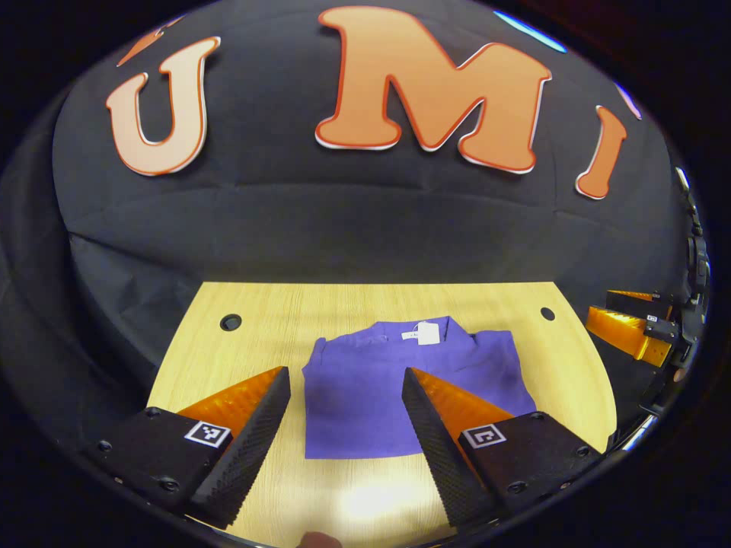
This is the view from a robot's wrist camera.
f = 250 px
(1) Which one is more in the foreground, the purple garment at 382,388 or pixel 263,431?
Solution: Pixel 263,431
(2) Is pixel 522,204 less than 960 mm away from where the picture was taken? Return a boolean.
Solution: True
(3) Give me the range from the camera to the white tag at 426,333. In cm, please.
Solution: ~51.7 cm
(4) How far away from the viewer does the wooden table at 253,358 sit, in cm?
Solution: ~45.1 cm
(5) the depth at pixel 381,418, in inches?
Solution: ~13.8 in
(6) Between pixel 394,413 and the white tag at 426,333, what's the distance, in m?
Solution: ~0.218 m
